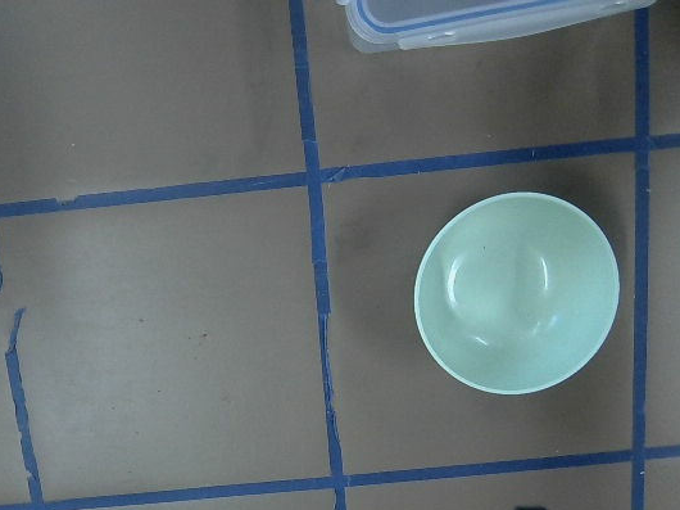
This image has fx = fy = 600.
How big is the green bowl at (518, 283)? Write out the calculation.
True span ≈ 13.3 cm
Edge pixels: (415, 293), (619, 293)
Span in the image = 619 − 415 = 204 px
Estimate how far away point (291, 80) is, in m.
0.425
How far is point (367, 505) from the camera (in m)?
0.484
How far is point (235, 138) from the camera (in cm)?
43.3
